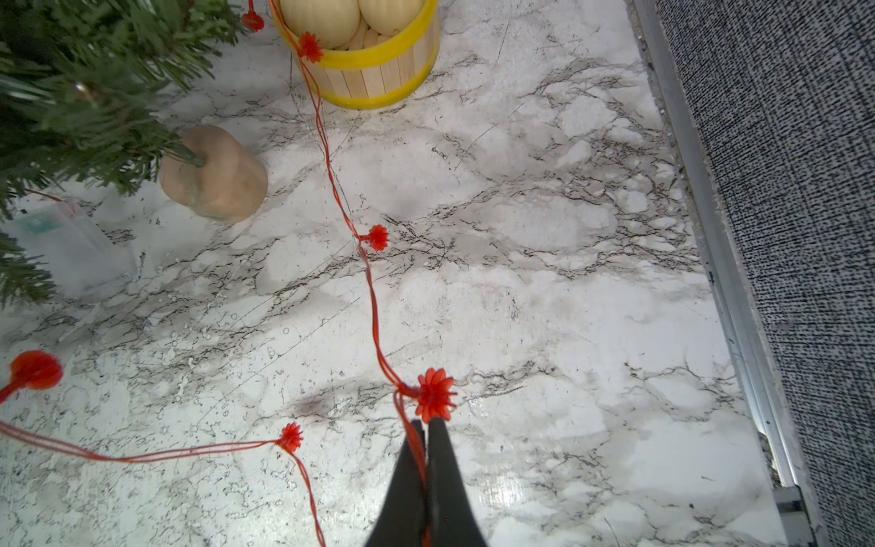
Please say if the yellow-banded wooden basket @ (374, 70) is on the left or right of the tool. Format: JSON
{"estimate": "left"}
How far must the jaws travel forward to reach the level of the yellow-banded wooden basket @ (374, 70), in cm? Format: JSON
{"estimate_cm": 26.8}
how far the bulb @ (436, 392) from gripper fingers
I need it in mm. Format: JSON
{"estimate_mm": 15}
